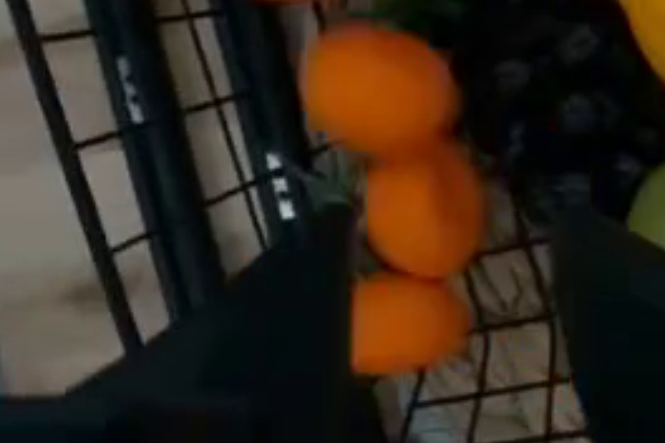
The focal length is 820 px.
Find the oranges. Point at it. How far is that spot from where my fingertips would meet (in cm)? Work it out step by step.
Where the fingertips would meet: pixel (468, 250), depth ≈ 11.0 cm
Oranges: pixel (386, 89), depth ≈ 23.2 cm
Ahead = object depth - fingertip depth = 23.2 - 11.0 = 12.2 cm
Right of the fingertips ≈ -1.2 cm
Down from the fingertips ≈ -2.4 cm
Straight-line distance = √(ahead² + right² + down²) = √(12.2² + (-1.2)² + (-2.4)²) = 12.5 cm
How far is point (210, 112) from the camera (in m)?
0.336
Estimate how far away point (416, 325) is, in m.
0.271
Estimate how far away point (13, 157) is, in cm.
37.1
